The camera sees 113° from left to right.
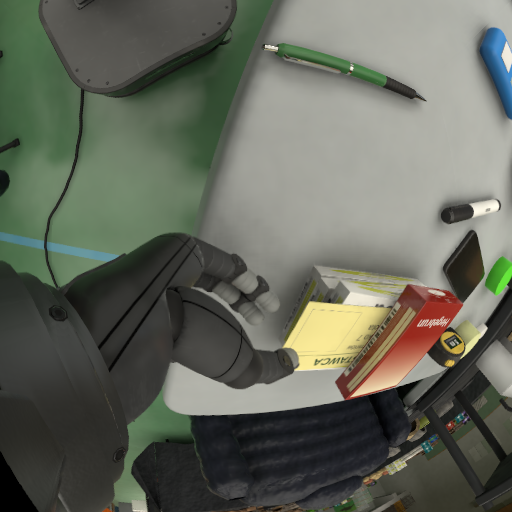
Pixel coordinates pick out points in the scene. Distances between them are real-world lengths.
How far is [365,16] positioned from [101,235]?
1007mm

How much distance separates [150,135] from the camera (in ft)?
2.445

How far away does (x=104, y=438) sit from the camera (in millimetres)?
33

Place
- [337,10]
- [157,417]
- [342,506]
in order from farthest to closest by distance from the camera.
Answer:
1. [342,506]
2. [157,417]
3. [337,10]

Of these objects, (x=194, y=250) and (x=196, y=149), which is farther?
(x=196, y=149)

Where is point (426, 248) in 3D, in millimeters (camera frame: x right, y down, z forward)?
(192, -8, 250)

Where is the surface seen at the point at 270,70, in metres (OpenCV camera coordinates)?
(0.009, -0.113, 0.131)

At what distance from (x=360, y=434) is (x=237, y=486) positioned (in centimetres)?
40.5

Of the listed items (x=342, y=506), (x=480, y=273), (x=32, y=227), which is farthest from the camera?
(x=342, y=506)

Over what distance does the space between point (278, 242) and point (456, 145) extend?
0.689ft

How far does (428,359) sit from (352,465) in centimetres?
35.3

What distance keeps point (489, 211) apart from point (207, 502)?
91.45 inches

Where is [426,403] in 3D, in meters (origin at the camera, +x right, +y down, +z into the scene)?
(0.550, 0.476, 0.618)

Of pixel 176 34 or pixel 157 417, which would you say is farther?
pixel 157 417

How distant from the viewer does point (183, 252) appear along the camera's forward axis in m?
0.099

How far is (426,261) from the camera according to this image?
0.262m

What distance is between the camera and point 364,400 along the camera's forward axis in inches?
27.40

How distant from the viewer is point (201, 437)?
44.7cm

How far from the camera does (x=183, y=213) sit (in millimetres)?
917

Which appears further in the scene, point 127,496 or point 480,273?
point 127,496

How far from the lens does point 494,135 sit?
195 mm

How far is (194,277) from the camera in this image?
0.099m

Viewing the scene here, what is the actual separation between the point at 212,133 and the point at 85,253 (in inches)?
26.40
